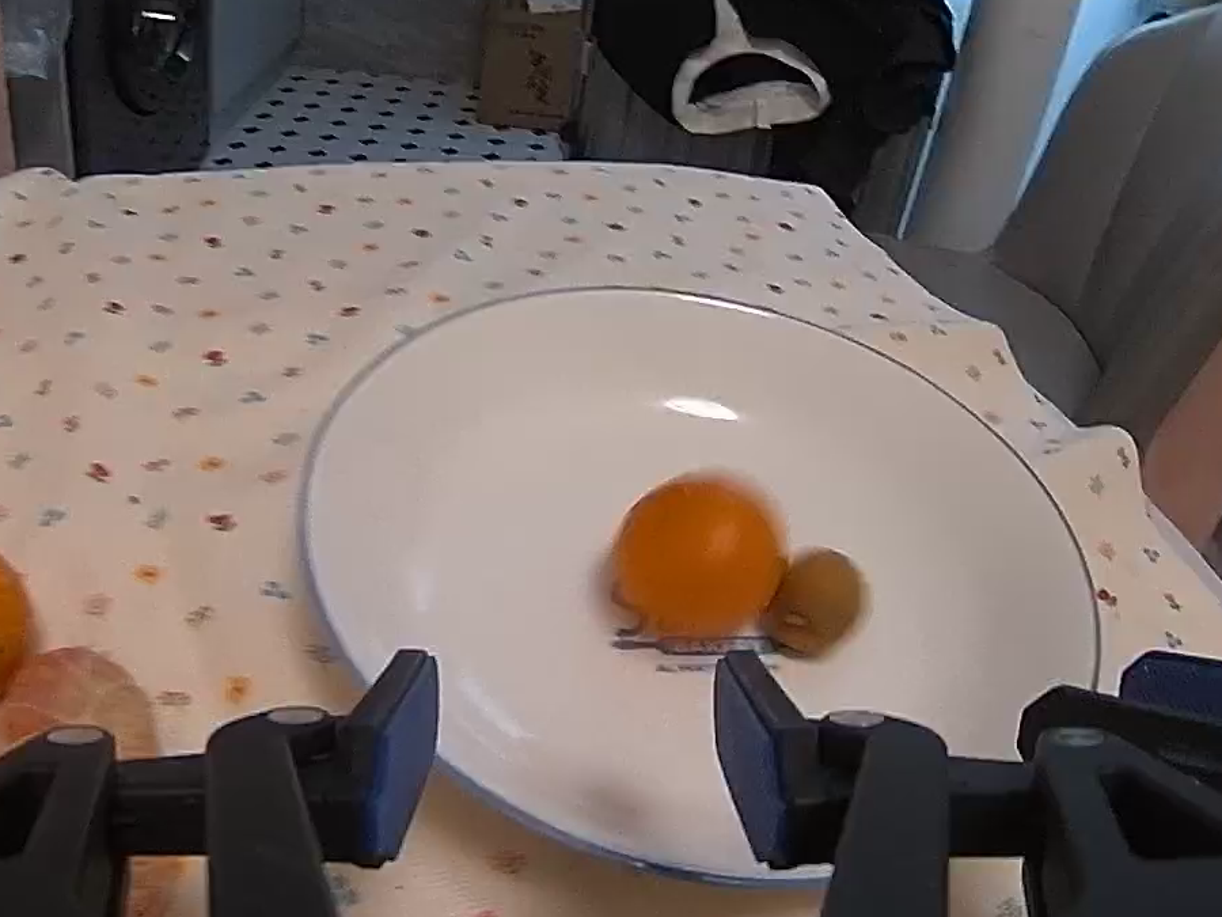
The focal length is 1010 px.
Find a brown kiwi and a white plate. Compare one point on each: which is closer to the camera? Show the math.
Brown kiwi: at (820, 599), depth ≈ 25.2 cm
White plate: at (455, 368), depth ≈ 29.3 cm
Comparison: 25.2 < 29.3
Answer: brown kiwi
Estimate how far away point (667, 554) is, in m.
0.25
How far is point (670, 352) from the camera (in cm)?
32.6
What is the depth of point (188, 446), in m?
0.30
